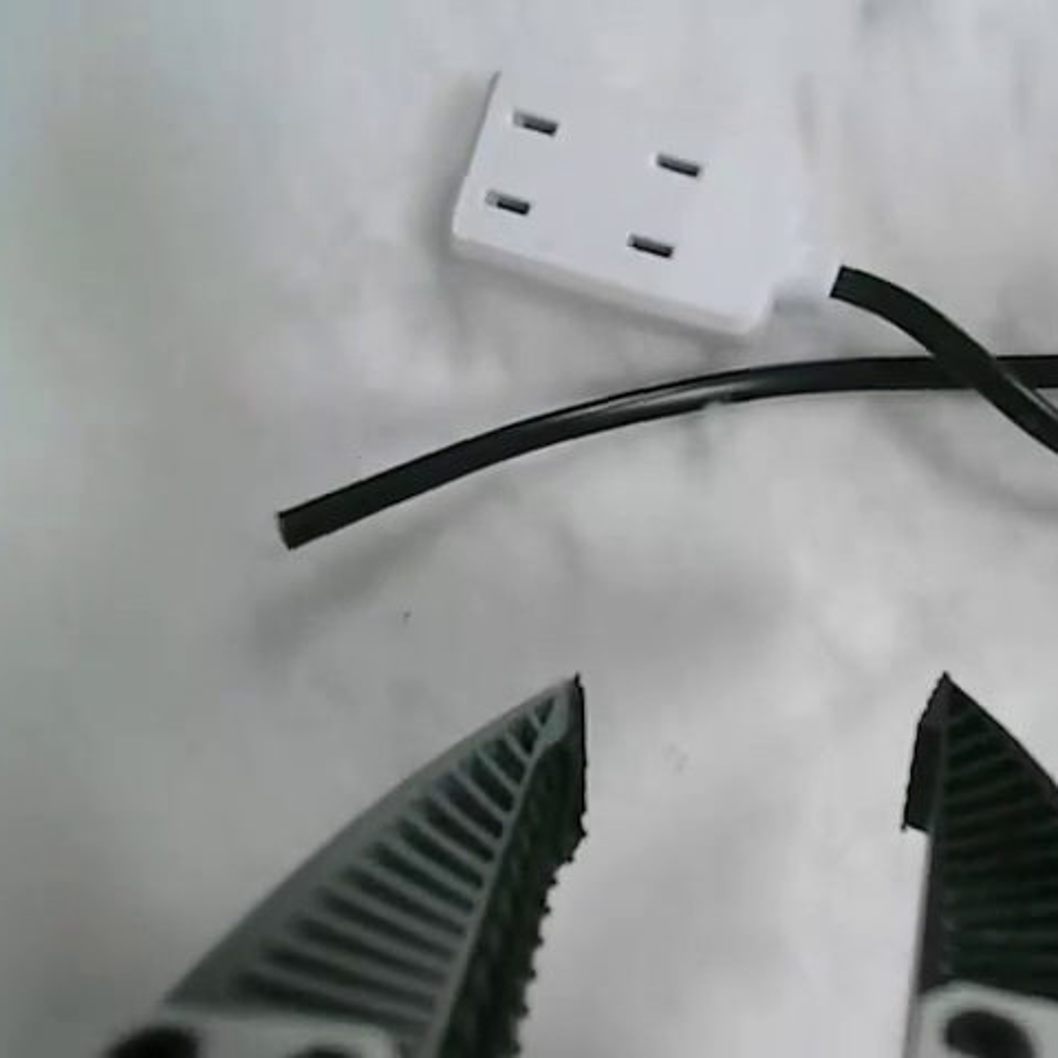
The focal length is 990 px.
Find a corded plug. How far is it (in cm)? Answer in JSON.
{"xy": [666, 214], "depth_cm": 13.6}
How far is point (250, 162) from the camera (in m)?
0.163
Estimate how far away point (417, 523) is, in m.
0.160
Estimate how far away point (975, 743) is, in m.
0.110
